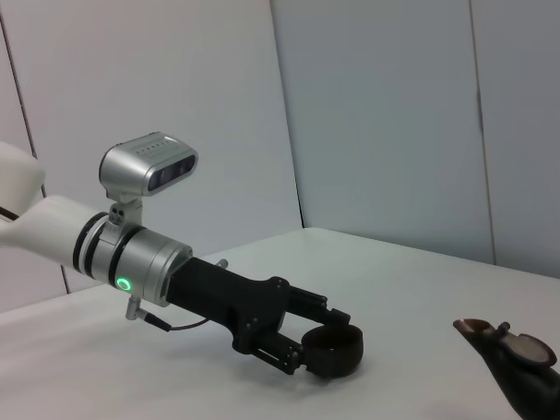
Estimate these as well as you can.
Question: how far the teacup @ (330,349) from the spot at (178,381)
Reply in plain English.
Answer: Looks like 14.0 cm.

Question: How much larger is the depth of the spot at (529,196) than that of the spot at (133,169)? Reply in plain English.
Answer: Estimated 18.7 cm.

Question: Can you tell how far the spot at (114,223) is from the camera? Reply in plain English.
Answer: It's roughly 46.3 cm from the lens.

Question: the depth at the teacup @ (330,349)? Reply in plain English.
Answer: Maybe 43.7 cm.

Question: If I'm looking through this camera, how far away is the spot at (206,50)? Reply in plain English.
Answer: About 87.2 cm.

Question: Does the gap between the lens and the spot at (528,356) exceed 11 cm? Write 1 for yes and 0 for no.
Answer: 1

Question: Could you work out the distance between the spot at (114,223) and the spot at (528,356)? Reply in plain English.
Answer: That's roughly 32.6 cm.

